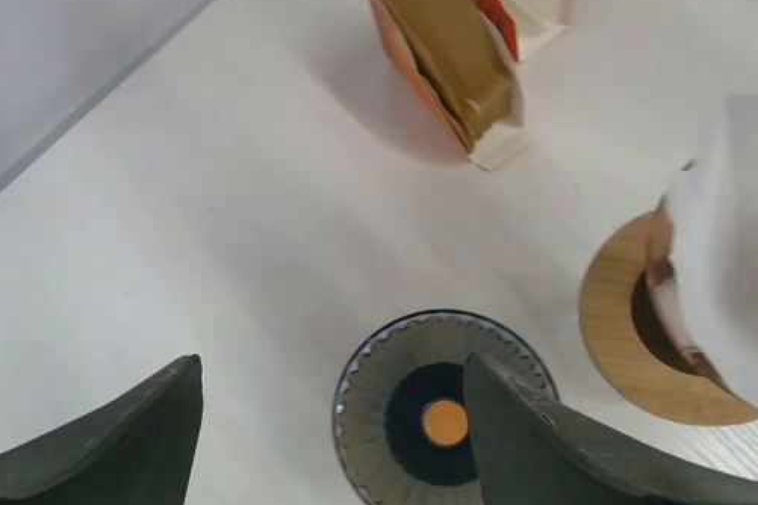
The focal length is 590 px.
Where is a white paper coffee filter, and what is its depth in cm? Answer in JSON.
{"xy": [743, 209], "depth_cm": 23.8}
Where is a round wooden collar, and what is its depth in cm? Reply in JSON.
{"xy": [675, 396], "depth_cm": 30.5}
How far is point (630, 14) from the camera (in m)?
0.509
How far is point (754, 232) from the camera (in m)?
0.245
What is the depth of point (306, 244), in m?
0.516
